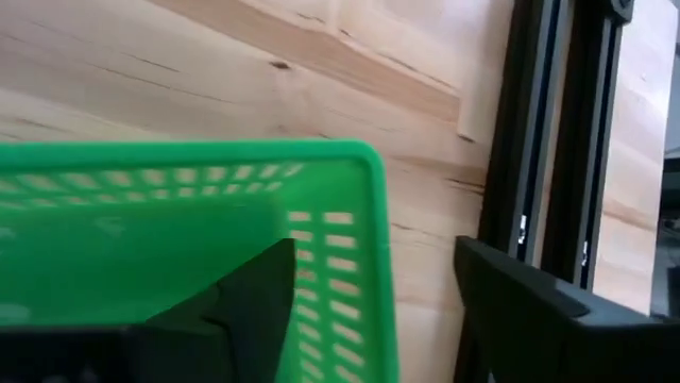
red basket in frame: NO
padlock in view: NO
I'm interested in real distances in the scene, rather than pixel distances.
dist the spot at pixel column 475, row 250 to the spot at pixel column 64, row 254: 13.0 centimetres
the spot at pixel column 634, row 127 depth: 26.4 centimetres
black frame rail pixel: column 562, row 149
